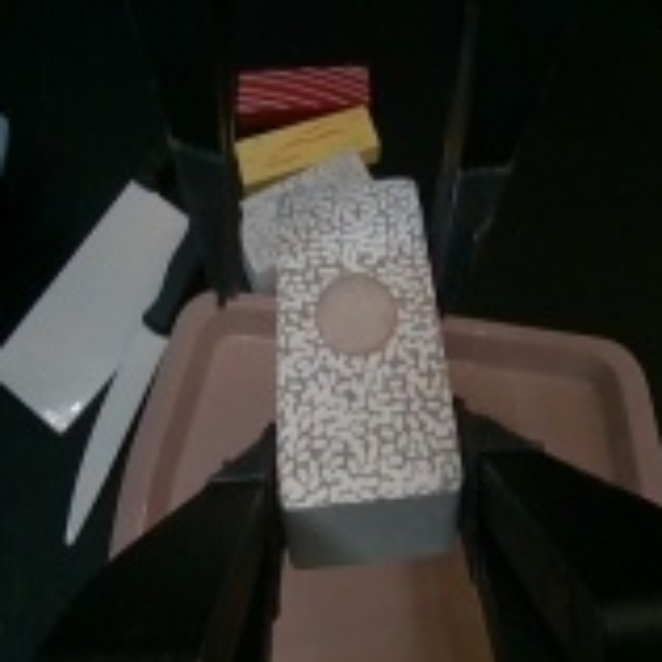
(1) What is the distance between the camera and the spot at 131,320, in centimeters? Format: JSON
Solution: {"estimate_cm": 41}
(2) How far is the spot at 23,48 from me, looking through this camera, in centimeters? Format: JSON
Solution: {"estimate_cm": 52}
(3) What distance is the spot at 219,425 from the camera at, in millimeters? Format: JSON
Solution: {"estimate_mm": 371}
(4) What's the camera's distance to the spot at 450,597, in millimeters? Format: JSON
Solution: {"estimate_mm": 316}
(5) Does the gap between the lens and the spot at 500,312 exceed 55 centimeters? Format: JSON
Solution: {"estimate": false}
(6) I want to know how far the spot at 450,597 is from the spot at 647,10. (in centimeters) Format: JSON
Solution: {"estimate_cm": 42}
